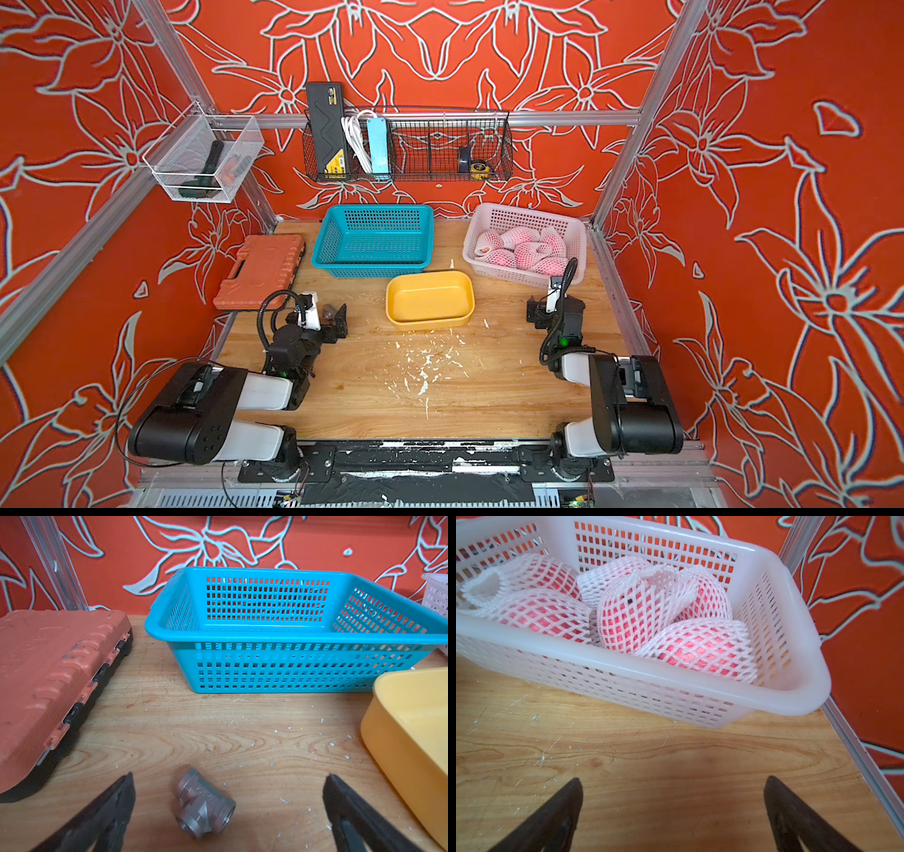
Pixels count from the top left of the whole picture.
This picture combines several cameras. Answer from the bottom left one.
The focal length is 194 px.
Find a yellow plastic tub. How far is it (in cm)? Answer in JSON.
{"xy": [428, 698], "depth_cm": 23.7}
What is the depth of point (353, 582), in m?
0.37
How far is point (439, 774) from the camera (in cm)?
13.6
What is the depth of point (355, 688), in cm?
26.7
